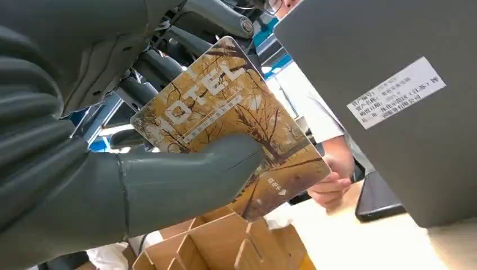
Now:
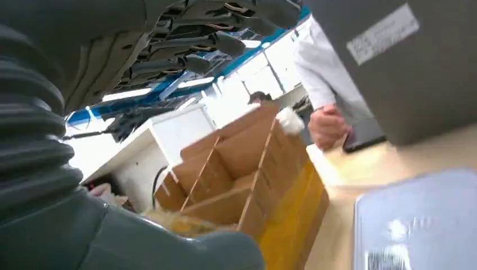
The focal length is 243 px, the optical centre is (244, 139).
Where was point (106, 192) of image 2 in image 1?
hidden
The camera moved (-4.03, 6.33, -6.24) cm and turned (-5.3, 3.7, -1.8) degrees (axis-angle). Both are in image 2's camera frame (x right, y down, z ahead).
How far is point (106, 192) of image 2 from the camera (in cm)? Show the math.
Same point in image 1: hidden, so can't triangulate
Depth ≈ 99.2 cm
